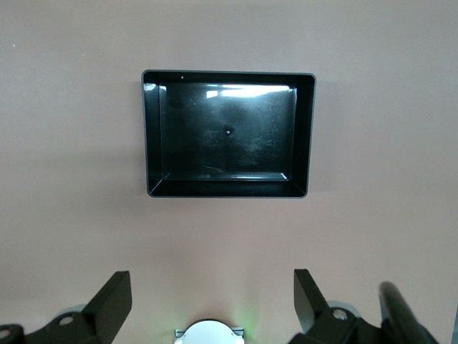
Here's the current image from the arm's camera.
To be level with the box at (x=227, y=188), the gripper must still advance 44 centimetres.
